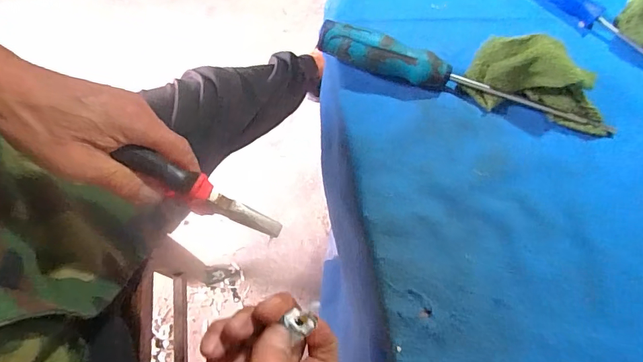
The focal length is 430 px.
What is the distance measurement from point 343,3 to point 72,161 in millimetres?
255

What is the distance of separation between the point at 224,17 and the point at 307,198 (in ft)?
1.806

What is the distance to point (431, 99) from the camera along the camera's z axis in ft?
1.141

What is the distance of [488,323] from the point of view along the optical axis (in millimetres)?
289

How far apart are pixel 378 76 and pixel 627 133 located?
21.5 centimetres

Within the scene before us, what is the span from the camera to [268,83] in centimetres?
80.6

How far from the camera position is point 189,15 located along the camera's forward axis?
44.93 inches

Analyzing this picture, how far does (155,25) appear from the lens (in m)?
1.151

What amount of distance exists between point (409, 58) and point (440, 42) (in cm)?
5.8

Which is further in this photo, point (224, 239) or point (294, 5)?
point (294, 5)

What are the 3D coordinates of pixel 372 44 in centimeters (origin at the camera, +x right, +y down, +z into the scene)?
(3.9, -10.6, 33.0)

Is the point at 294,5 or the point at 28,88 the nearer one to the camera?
the point at 28,88

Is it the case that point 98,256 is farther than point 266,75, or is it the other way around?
point 266,75

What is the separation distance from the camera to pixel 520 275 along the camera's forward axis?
30.3 centimetres

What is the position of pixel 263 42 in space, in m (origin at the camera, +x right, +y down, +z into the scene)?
(-0.152, -0.367, 1.129)

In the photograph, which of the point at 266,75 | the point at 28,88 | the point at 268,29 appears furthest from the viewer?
the point at 268,29

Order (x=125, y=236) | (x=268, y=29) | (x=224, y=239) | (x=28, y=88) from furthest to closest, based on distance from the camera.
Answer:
(x=268, y=29) → (x=224, y=239) → (x=125, y=236) → (x=28, y=88)

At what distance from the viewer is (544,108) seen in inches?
13.83

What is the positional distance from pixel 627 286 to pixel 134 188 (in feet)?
1.193

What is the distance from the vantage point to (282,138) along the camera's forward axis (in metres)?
1.041

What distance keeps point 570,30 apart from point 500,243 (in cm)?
22.0

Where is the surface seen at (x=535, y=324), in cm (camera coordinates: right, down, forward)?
(14.6, 9.8, 29.2)

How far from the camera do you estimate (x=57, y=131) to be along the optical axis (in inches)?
10.97
